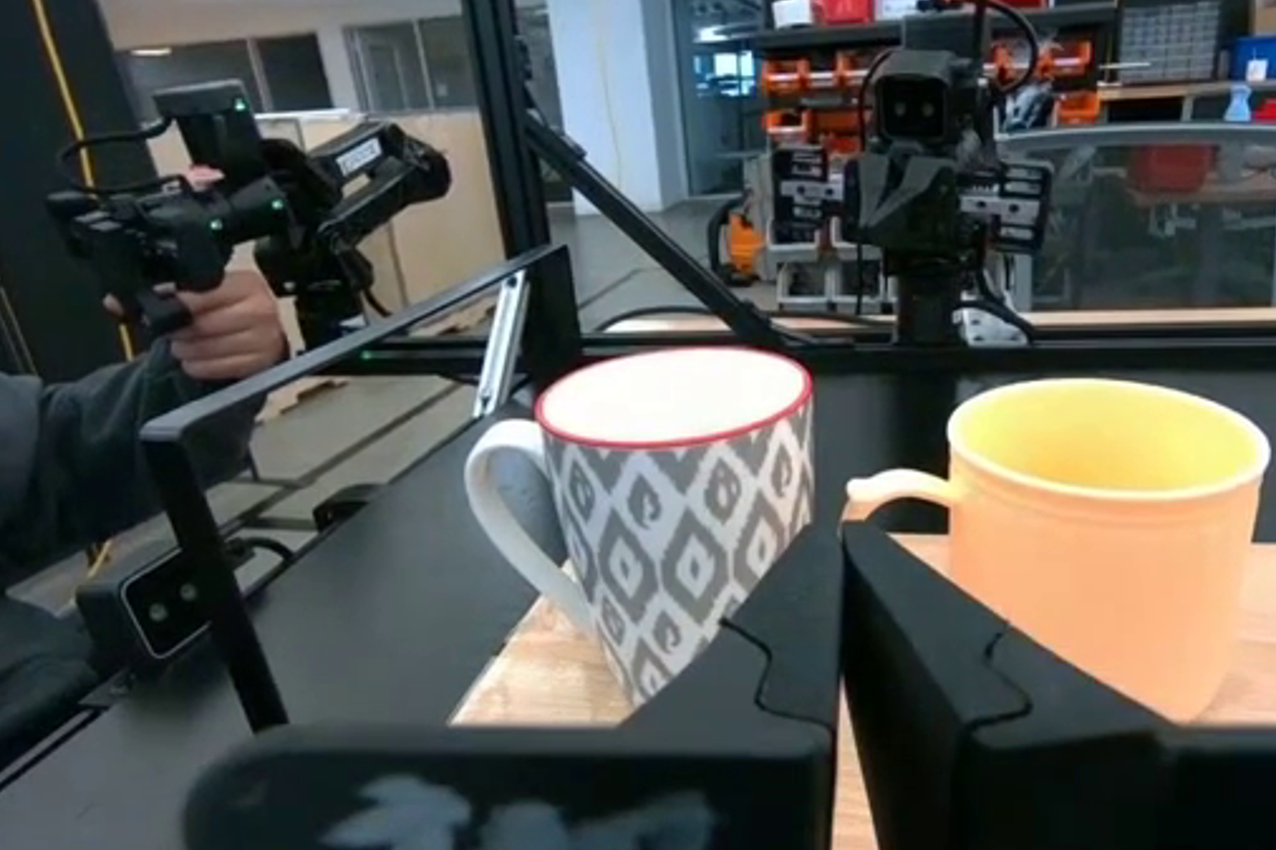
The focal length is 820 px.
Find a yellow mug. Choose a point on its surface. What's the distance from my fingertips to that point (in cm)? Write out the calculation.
Where the fingertips would meet: at (833, 553), depth ≈ 10.9 cm
Yellow mug: at (1108, 500), depth ≈ 19.9 cm
Ahead = object depth − fingertip depth = 19.9 − 10.9 = 9.0 cm
Right of the fingertips ≈ 7.6 cm
Down from the fingertips ≈ 0.3 cm
Distance = √(ahead² + right² + down²) = √(9.0² + 7.6² + 0.3²) = 11.8 cm
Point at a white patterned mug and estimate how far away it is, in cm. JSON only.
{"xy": [664, 437], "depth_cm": 21.6}
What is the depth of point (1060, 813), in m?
0.044
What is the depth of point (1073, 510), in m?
0.204
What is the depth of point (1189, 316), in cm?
73.7
